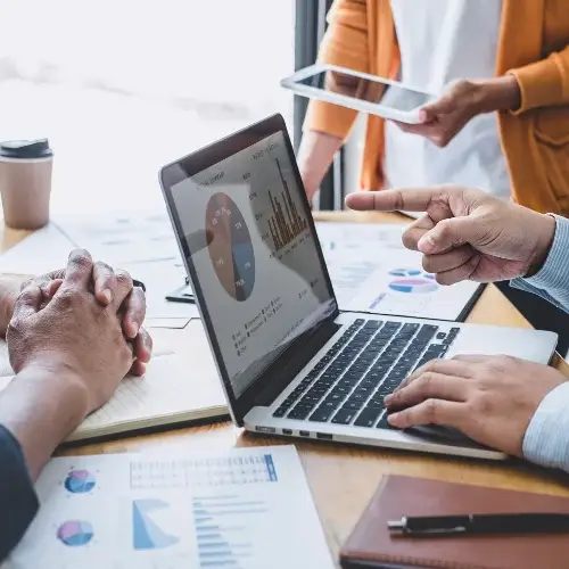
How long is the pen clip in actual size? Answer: 5.4 cm
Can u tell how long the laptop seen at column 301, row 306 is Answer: 35.3 cm
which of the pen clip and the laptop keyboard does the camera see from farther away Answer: The laptop keyboard
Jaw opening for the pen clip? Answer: 0.4 cm
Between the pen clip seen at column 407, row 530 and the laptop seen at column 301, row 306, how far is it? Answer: 34.0 cm
